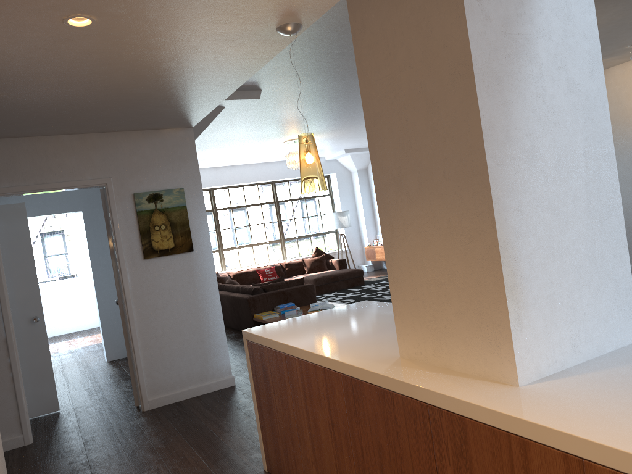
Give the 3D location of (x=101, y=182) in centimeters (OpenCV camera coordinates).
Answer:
(-188, -47, 480)

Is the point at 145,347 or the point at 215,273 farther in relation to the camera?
the point at 215,273

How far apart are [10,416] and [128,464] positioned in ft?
4.52

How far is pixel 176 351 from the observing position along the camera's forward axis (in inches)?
199

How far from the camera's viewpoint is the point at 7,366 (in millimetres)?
4419

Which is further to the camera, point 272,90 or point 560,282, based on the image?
point 272,90

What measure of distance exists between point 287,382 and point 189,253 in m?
2.63

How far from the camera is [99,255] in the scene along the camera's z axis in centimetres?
738

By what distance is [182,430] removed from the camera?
4231mm

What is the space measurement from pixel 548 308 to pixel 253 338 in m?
1.83

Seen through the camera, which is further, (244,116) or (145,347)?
(244,116)

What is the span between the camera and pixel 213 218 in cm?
1259

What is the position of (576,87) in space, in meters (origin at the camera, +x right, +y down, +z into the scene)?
(0.86, -0.50, 1.81)

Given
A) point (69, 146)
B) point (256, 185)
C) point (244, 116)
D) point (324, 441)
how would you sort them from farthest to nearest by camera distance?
point (256, 185)
point (244, 116)
point (69, 146)
point (324, 441)

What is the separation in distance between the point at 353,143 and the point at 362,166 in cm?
179

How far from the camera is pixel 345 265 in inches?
464

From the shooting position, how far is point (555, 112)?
69.3 inches

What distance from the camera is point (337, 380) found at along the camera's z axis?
2288mm

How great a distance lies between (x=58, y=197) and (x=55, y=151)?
2.78 meters

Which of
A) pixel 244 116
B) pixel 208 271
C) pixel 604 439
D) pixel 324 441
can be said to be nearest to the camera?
pixel 604 439

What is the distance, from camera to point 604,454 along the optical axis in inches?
47.4

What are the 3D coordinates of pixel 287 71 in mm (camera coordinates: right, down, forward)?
(-292, -1682, 5576)

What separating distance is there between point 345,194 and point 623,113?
7050mm
